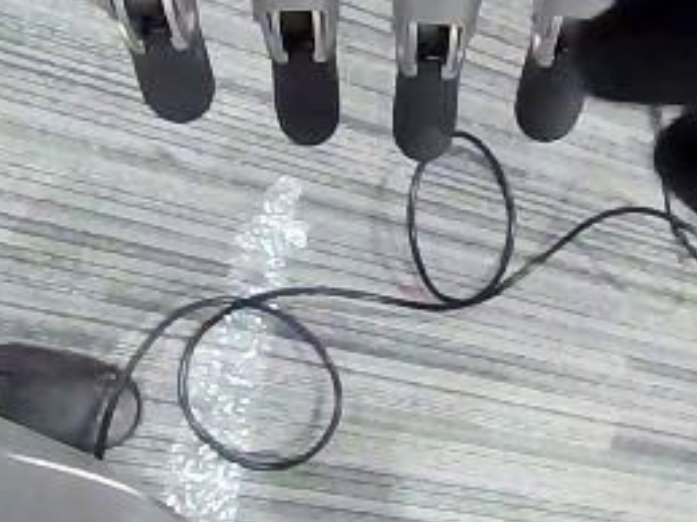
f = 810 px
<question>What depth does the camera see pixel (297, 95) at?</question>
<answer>0.184 metres</answer>
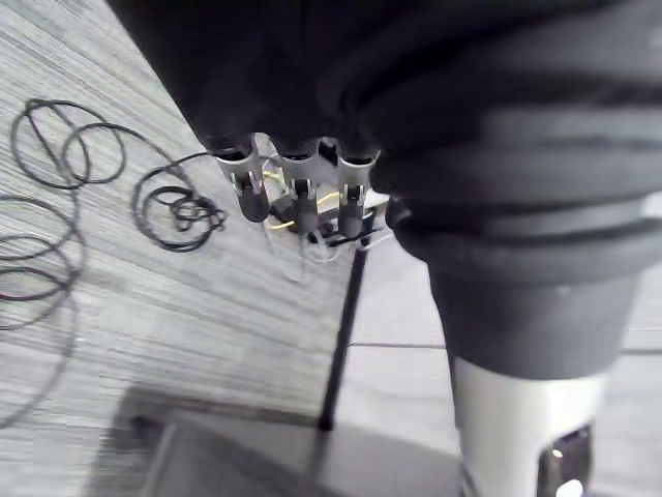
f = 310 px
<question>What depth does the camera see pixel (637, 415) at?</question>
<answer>0.431 metres</answer>
